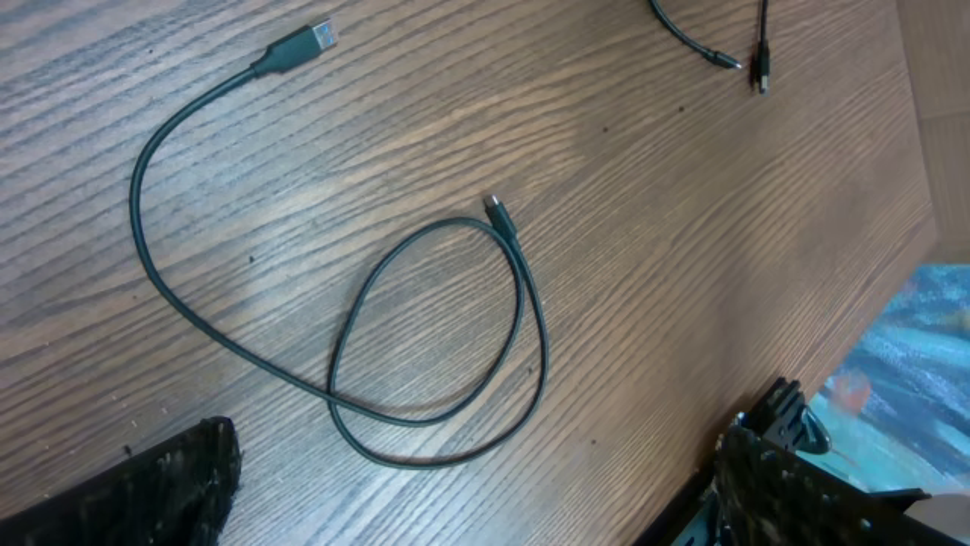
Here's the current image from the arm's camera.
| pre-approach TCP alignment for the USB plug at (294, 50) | Left by 99 millimetres; up by 64 millimetres |
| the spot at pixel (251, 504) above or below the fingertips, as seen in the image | Below |
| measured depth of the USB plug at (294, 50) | 253 millimetres |
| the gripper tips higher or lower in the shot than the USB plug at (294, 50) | Lower |
